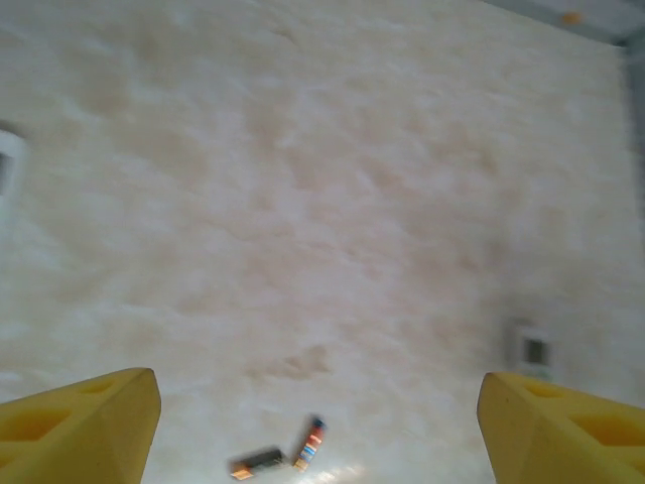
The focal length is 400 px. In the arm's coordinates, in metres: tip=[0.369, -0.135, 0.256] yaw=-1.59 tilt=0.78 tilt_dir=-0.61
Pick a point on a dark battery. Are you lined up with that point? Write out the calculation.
Dark battery: pixel (245, 468)
Going straight down, the gripper lands at: (165, 337)
Gap right in the image: about 0.066 m
Gap up in the image: about -0.103 m
Image right, in the arm's axes = (cos(yaw), sin(yaw)) = (cos(-1.59), sin(-1.59)) = (-0.019, -1.000)
Image up, in the arm's axes = (-sin(yaw), cos(yaw)) = (1.000, -0.019)
Move = gap right * image right + gap up * image up = 0.066 * (-0.019, -1.000) + (-0.103) * (1.000, -0.019) = (-0.104, -0.064) m
Goal = tip + move = (0.369, -0.135) + (-0.104, -0.064) = (0.265, -0.199) m
Distance to move = sqrt((-0.104)^2 + (-0.064)^2) = 0.122 m
Lined up (within 0.02 m)? 0.122 >= 0.02, so no
